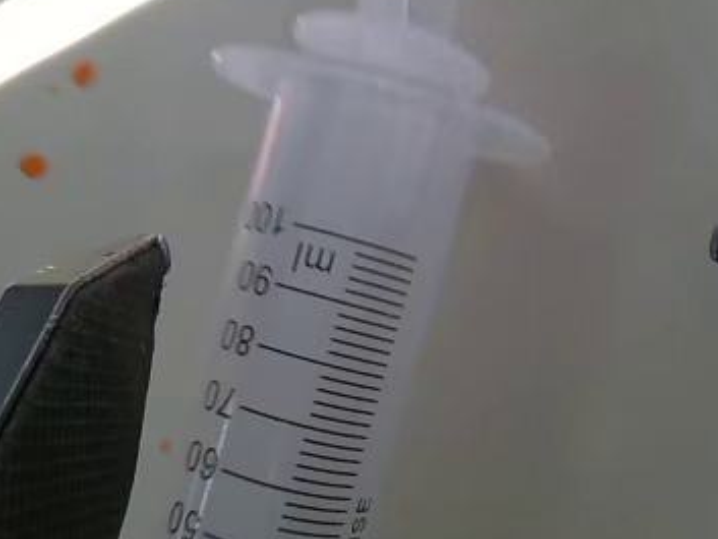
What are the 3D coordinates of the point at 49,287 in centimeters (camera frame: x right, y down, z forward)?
(-2.9, 0.2, 7.6)

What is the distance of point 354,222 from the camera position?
0.403 feet

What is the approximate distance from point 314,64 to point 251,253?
3.1 centimetres

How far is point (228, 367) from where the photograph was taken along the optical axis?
127 mm

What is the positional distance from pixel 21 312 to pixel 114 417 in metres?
0.016

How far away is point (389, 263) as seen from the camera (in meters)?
0.125

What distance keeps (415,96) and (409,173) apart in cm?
1.2

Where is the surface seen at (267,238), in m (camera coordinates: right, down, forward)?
(-0.014, -0.005, 0.125)

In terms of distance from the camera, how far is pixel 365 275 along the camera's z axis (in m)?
0.124

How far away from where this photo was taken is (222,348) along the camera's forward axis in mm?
128

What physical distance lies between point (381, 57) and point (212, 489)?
7.1cm

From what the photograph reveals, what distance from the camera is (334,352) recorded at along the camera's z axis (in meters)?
0.124

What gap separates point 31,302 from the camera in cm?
7.4

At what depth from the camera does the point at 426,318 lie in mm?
133

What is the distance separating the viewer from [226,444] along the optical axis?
0.125 meters

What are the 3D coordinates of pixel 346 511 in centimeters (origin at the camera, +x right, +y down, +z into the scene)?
(-0.2, 3.7, 12.7)

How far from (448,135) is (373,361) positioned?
0.037 m
